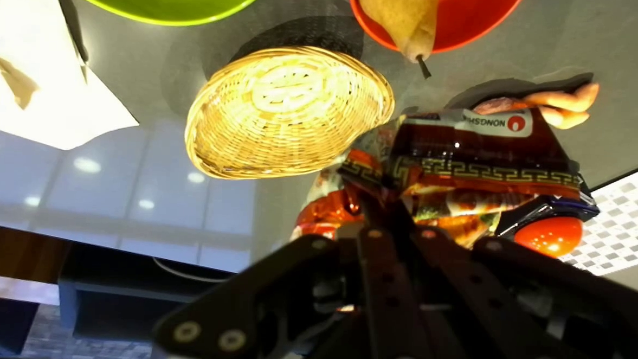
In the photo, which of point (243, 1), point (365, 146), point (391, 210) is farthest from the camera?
point (243, 1)

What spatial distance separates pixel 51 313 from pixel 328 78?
124.41 inches

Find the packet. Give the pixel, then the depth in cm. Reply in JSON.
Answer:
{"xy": [482, 149], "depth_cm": 16.8}

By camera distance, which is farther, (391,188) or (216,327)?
(391,188)

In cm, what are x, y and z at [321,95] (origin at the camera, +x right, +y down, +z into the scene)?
(0.2, -9.6, 45.0)

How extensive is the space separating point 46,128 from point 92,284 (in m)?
1.499

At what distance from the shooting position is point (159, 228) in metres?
0.720

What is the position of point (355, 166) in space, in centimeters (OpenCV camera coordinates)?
(1.6, -0.6, 16.8)

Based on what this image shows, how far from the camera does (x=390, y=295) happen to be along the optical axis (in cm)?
9.1

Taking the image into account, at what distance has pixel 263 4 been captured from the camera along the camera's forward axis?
368mm

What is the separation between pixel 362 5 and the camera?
0.311 meters

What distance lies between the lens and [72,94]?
17.33 inches

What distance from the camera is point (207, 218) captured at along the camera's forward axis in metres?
0.701

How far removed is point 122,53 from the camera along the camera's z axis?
40.4cm

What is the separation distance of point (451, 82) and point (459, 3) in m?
0.116

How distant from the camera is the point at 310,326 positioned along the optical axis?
0.118 meters

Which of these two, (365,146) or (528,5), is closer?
(365,146)

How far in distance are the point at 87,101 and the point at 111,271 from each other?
158.0 centimetres
